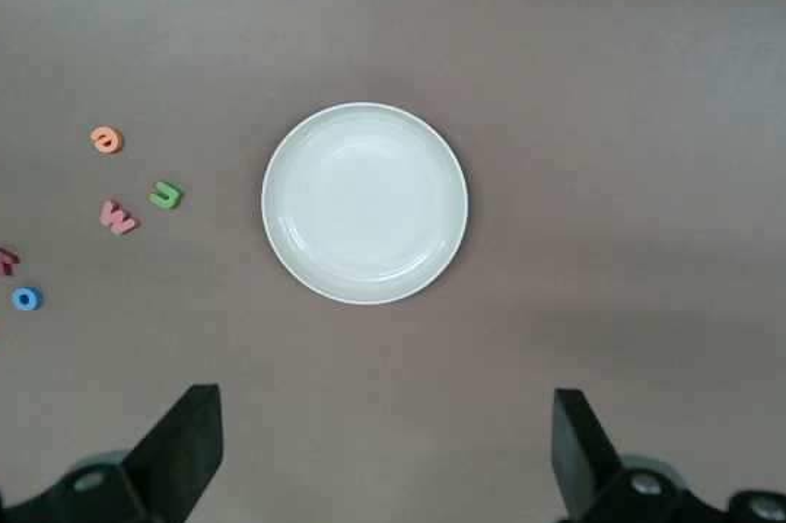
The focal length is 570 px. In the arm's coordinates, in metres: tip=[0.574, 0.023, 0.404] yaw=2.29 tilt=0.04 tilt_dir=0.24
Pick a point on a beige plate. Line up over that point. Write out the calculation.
Beige plate: at (365, 204)
Spot straight below the gripper: (421, 196)
Error right in the picture ≈ -0.057 m
Error up in the picture ≈ -0.009 m
Picture right, in the arm's axes = (cos(yaw), sin(yaw)) = (cos(2.29), sin(2.29)) = (-0.659, 0.752)
Picture up, in the arm's axes = (-sin(yaw), cos(yaw)) = (-0.752, -0.659)
Move = error right × picture right + error up × picture up = -0.057 × (-0.659, 0.752) + (-0.009) × (-0.752, -0.659) = (0.044, -0.037) m
New position = tip + move = (0.574, 0.023) + (0.044, -0.037) = (0.618, -0.014) m
Distance to move = √(0.044² + (-0.037)²) = 0.057 m
Already lined up (within 0.02 m)? 0.057 ≥ 0.02, so no
